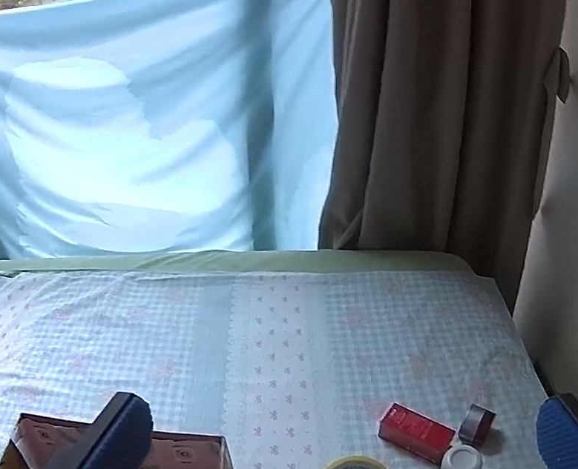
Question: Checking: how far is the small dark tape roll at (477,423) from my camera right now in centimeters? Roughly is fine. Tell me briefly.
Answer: Approximately 54cm.

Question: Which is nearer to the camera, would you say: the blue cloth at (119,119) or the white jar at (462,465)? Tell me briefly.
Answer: The closer one is the white jar.

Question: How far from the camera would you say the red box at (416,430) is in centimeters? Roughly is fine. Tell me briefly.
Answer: I'd say 54cm.

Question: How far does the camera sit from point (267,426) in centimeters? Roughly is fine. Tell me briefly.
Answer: Somewhere near 61cm.

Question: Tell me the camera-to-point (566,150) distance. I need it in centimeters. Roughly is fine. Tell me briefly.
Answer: 77cm.

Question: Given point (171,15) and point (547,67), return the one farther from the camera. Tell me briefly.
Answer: Point (171,15).

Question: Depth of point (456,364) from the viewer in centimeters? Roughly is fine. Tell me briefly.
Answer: 68cm or so.

